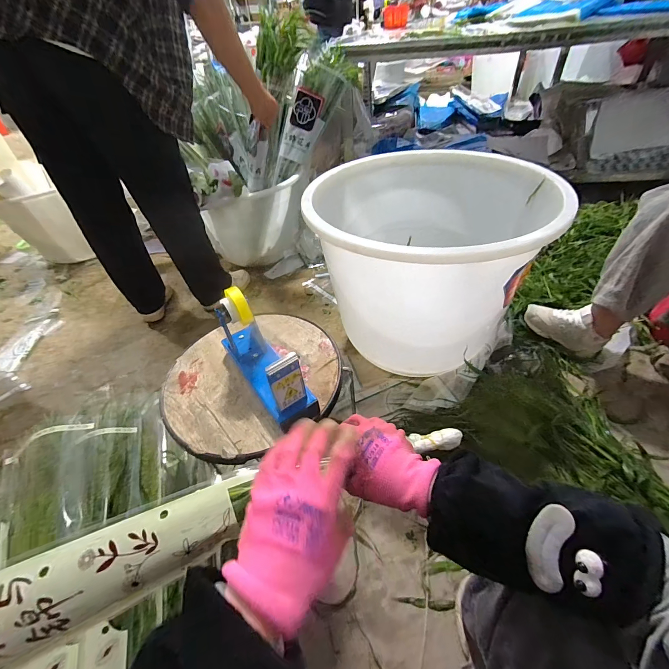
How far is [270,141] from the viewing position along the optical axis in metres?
1.22

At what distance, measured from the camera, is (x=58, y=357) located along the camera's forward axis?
4.205 feet

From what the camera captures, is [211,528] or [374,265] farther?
[374,265]

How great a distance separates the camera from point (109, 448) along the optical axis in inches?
20.77

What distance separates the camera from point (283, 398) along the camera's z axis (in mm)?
412

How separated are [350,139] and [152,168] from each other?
48.11 inches

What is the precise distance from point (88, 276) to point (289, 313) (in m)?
1.21

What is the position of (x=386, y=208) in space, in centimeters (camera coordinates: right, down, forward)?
(18.6, -45.0, 115.4)

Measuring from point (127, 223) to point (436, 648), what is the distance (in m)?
1.44

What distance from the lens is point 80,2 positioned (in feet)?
2.35

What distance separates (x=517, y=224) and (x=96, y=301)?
6.028 ft

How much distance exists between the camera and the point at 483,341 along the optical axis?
3.067 ft

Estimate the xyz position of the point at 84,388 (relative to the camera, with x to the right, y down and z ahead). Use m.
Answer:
(-0.848, 0.184, 1.098)

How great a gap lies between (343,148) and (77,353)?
172.2 cm

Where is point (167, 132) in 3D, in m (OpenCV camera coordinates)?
(-0.492, -0.597, 0.955)

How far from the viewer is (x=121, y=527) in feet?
0.99

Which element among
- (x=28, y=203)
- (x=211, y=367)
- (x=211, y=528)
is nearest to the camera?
(x=211, y=528)

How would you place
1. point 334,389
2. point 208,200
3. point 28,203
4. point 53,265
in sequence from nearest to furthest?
point 334,389, point 208,200, point 28,203, point 53,265

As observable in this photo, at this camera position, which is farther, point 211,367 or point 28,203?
point 28,203

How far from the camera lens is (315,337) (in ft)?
1.88

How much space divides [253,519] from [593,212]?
75.80 inches

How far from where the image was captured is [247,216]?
139.7 centimetres

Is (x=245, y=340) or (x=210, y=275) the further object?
(x=210, y=275)
